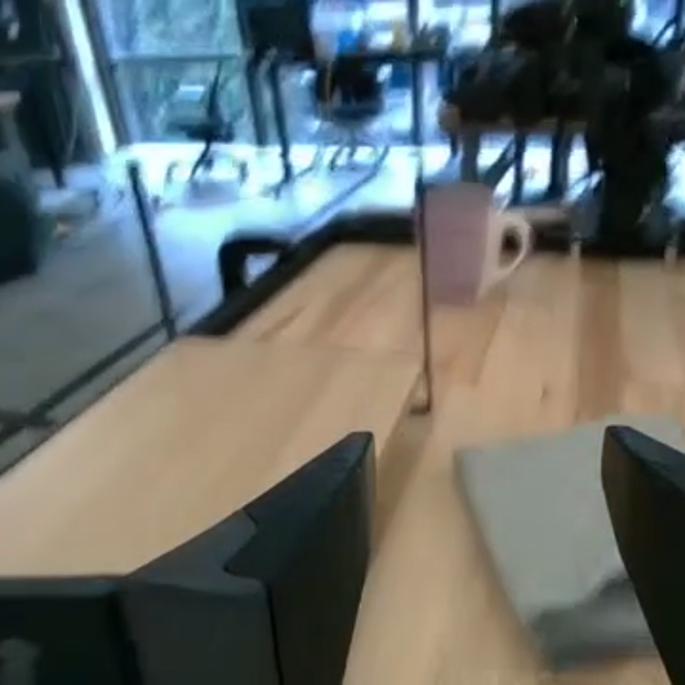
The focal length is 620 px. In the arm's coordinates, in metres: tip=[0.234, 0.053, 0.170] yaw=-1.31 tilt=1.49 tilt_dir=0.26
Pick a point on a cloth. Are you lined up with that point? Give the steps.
Cloth: pixel (562, 518)
Spot straight below the gripper: below the image
Offset right in the image: about 0.060 m
Offset up in the image: about 0.174 m
Image right, in the arm's axes = (cos(yaw), sin(yaw)) = (cos(-1.31), sin(-1.31)) = (0.258, -0.966)
Image up, in the arm's axes = (-sin(yaw), cos(yaw)) = (0.966, 0.258)
Move = offset right * image right + offset up * image up = 0.060 * (0.258, -0.966) + 0.174 * (0.966, 0.258) = (0.184, -0.013) m
Goal = tip + move = (0.234, 0.053) + (0.184, -0.013) = (0.418, 0.040) m
Distance to move = sqrt(0.184^2 + (-0.013)^2) = 0.184 m
Lined up (within 0.02 m)? 0.184 >= 0.02, so no
